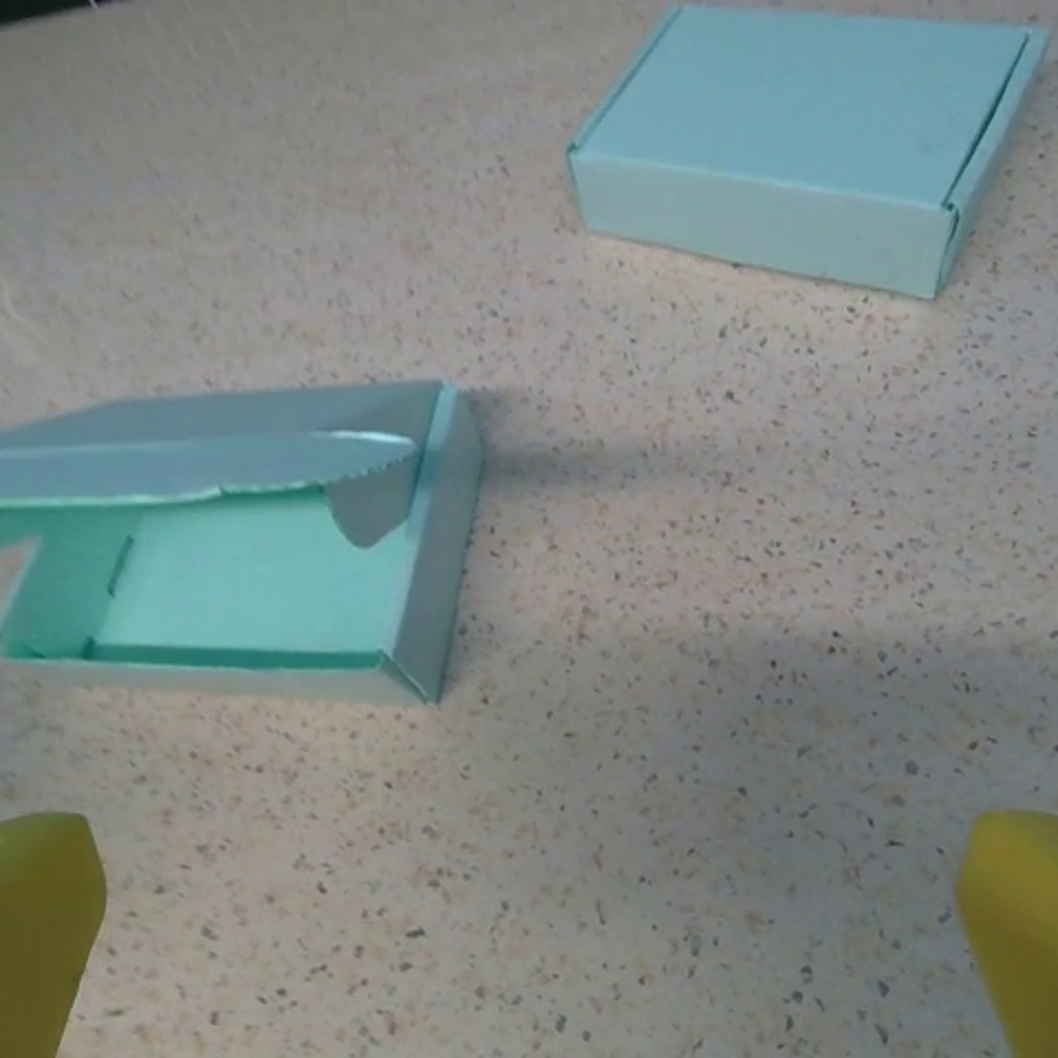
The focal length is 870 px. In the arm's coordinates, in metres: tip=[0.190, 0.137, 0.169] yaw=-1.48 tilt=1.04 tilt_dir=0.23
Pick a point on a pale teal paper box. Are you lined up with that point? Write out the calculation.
Pale teal paper box: pixel (792, 142)
Going straight down, the gripper lands at: (672, 990)
Offset right in the image: about 0.077 m
Offset up in the image: about 0.272 m
Image right, in the arm's axes = (cos(yaw), sin(yaw)) = (cos(-1.48), sin(-1.48)) = (0.091, -0.996)
Image up, in the arm's axes = (-sin(yaw), cos(yaw)) = (0.996, 0.091)
Move = offset right * image right + offset up * image up = 0.077 * (0.091, -0.996) + 0.272 * (0.996, 0.091) = (0.278, -0.052) m
Goal = tip + move = (0.190, 0.137) + (0.278, -0.052) = (0.468, 0.085) m
Length of the move = sqrt(0.278^2 + (-0.052)^2) = 0.283 m
Lined up (within 0.02 m)? 0.283 >= 0.02, so no
